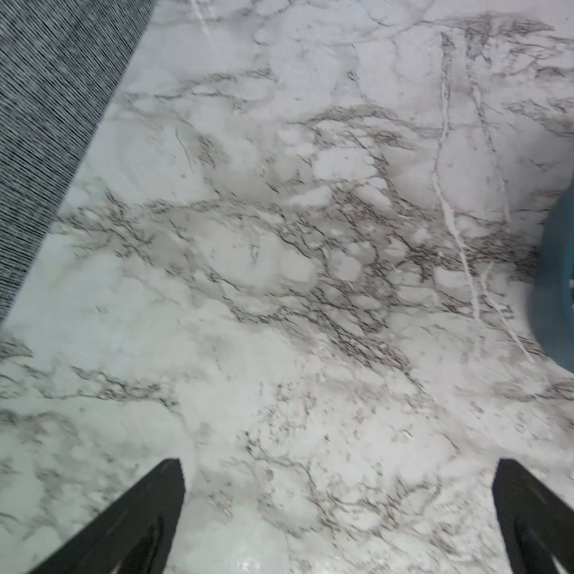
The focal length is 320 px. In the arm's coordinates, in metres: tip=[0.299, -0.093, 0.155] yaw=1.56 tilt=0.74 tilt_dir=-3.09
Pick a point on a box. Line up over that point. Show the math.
Box: pixel (559, 307)
Going straight down, the gripper lands at: (342, 422)
Offset right in the image: about 0.129 m
Offset up in the image: about 0.065 m
Image right, in the arm's axes = (cos(yaw), sin(yaw)) = (cos(1.56), sin(1.56)) = (0.011, 1.000)
Image up, in the arm's axes = (-sin(yaw), cos(yaw)) = (-1.000, 0.011)
Move = offset right * image right + offset up * image up = 0.129 * (0.011, 1.000) + 0.065 * (-1.000, 0.011) = (-0.064, 0.130) m
New position = tip + move = (0.299, -0.093) + (-0.064, 0.130) = (0.235, 0.037) m
Length of the move = sqrt((-0.064)^2 + 0.130^2) = 0.145 m
Lined up to begin with (within 0.02 m)? 0.145 >= 0.02, so no
